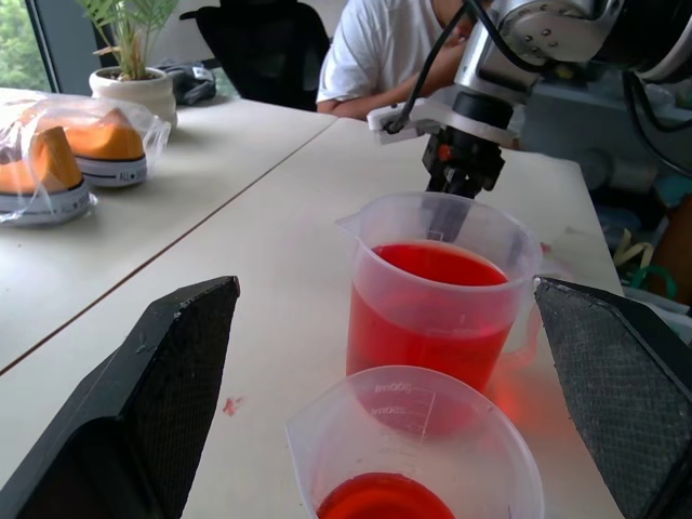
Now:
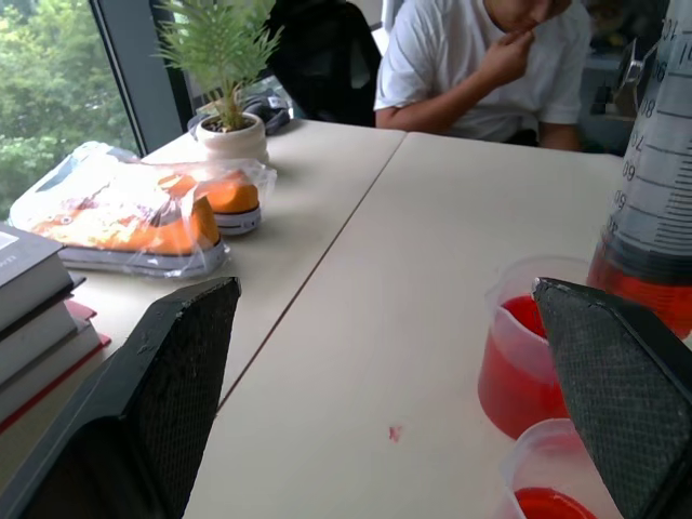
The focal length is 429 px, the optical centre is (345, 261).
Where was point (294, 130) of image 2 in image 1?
[219, 104]
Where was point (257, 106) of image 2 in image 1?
[178, 73]
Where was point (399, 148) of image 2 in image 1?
[326, 130]
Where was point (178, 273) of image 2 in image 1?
[16, 216]
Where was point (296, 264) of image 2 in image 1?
[173, 222]
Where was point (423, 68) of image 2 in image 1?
[367, 63]
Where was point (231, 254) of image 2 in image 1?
[99, 206]
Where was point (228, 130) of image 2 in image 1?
[125, 79]
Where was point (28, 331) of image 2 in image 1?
out of view
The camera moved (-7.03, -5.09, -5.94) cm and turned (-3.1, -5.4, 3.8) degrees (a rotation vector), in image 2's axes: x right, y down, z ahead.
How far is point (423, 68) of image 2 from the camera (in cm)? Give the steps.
Same point in image 1: (367, 63)
Lens distortion: small
With the camera's turn undone = (367, 63) rotated by (3.1, 5.4, -3.8) degrees = (395, 30)
Disparity in y = 30 - 68 = -38 px
Pixels from centre = 30 - 261 = -231 px
Depth = (focal length · move down - pixels from centre · move ahead) / disparity = (429 · (-5.09) - (-231) · (-5.94)) / (-38) = (-2183.61 - 1372.14) / (-38) = -3555.75 / (-38) = 93.6 cm
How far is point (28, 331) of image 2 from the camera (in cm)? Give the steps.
Same point in image 1: out of view, so can't triangulate
Depth by eye ≈ 29.9 cm
